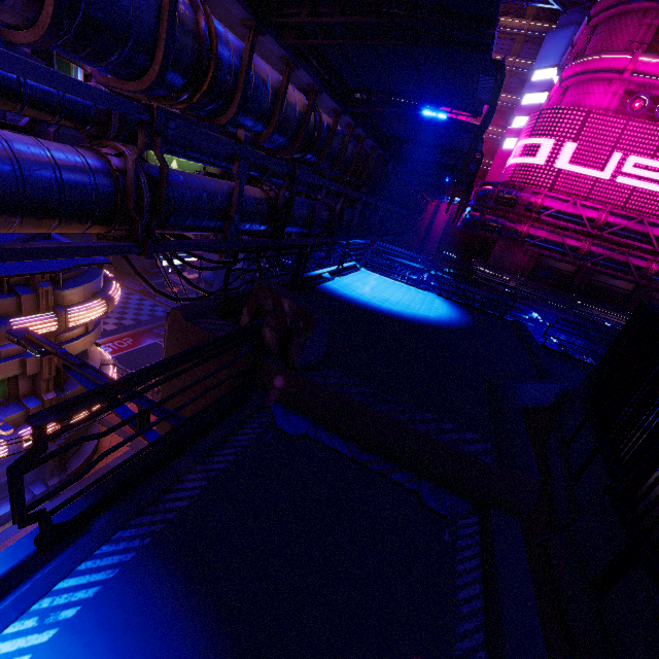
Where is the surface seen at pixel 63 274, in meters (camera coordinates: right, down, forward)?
(-10.18, -2.11, 12.60)

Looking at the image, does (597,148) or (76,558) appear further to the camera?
(597,148)

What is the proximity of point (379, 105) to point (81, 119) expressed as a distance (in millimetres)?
7796

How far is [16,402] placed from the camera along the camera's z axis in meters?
12.7

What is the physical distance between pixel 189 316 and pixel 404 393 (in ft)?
12.2

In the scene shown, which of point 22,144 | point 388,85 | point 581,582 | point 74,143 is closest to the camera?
point 581,582

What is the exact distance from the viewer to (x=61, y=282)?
12211mm

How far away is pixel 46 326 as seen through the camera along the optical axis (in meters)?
11.7

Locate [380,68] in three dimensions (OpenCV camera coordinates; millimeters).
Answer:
(1262, -6461, 8156)

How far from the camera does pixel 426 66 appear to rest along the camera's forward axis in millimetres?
7332

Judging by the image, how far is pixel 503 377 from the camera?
707cm

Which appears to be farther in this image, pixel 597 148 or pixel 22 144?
pixel 597 148

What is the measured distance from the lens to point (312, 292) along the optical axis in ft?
28.9

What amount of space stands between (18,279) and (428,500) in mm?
14251

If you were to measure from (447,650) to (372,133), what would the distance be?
1557 centimetres

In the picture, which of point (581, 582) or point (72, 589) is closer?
point (72, 589)

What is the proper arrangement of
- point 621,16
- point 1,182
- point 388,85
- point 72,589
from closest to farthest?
point 72,589, point 1,182, point 388,85, point 621,16

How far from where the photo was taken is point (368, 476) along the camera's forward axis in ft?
14.0

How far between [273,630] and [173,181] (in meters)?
7.26

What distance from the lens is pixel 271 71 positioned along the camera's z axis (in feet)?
26.1

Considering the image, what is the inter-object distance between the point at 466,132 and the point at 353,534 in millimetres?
11774

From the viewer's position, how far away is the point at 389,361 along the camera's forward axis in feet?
20.2

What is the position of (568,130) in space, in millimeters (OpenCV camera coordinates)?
(20310, -16903, 27953)
